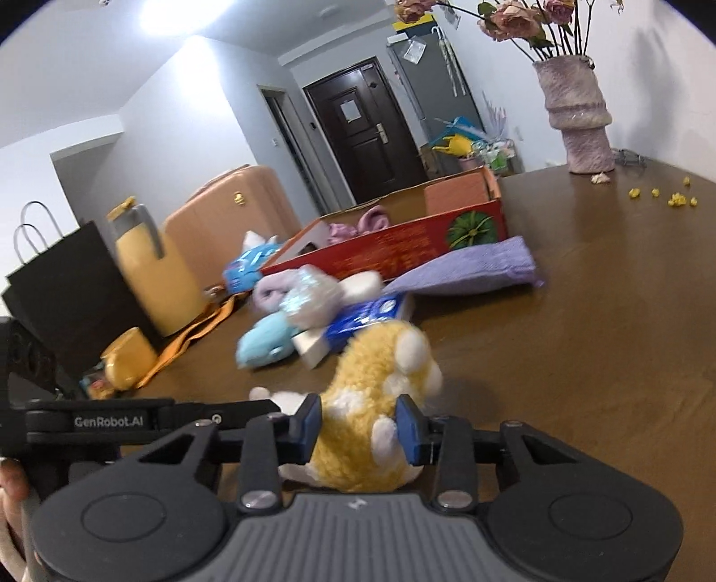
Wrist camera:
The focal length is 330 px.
Q: Please compare the spot at pixel (451, 167) and the spot at pixel (402, 213) and say which is nearer to the camera. Format: JSON
A: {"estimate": "spot at pixel (402, 213)"}
Q: Find the depth of the spot at pixel (138, 386). Give it in inches. Format: JSON
A: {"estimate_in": 19.2}
Q: Where in the image can you see the pink suitcase? Format: JSON
A: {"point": [233, 211]}
Q: Do you have the black paper bag in sight? Format: JSON
A: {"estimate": true}
Q: Locate a yellow jug with one point. Format: JSON
A: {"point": [152, 269]}
Q: Locate a yellow-and-white plush animal with one point. Format: JSON
A: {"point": [376, 394]}
